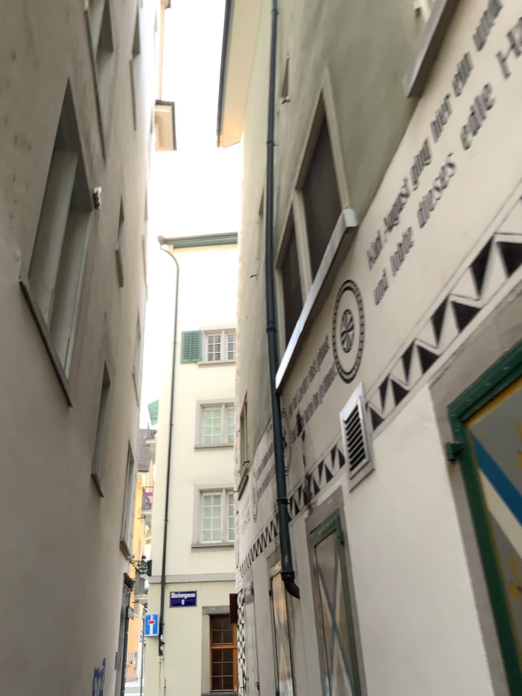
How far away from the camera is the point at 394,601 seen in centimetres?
304

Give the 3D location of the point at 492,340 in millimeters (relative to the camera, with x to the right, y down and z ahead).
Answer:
(836, -23, 2123)

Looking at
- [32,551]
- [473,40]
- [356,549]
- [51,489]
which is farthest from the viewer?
[51,489]

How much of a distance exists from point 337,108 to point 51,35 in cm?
193

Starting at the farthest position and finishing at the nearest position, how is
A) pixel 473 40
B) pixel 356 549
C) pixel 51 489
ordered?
pixel 51 489 > pixel 356 549 > pixel 473 40

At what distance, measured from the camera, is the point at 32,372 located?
3557 millimetres

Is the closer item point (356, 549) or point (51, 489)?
point (356, 549)

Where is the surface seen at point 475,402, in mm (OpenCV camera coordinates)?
(815, 214, 2227)

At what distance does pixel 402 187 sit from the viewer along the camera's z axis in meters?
3.05

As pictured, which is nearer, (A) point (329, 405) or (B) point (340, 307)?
(B) point (340, 307)

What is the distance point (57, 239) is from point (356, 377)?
105 inches

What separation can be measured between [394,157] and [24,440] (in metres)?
2.65

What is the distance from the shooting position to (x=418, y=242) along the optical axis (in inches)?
111

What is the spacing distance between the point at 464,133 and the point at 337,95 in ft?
6.17

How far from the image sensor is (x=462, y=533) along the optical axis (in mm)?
2301

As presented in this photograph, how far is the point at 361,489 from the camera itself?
3.66 m

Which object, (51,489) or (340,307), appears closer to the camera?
(340,307)

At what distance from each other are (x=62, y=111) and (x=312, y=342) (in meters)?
2.63

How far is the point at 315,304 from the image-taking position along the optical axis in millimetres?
4832

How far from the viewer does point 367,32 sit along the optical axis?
3.60m

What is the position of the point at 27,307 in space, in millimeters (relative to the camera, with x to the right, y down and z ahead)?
(-1411, -234, 3508)

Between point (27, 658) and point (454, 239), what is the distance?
3.76 metres

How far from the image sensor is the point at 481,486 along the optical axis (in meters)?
2.17
